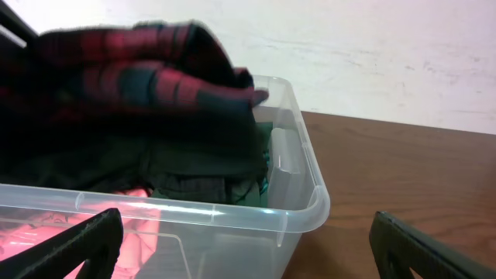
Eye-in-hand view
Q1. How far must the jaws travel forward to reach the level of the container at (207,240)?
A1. Around 5.6 cm.

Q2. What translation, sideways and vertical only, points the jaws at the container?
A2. 2.7 cm to the left, then 6.4 cm down.

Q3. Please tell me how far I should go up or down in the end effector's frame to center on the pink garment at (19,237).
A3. 7.7 cm down.

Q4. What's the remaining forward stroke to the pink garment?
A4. Around 6.9 cm.

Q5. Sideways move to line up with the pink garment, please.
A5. 17.3 cm to the left.

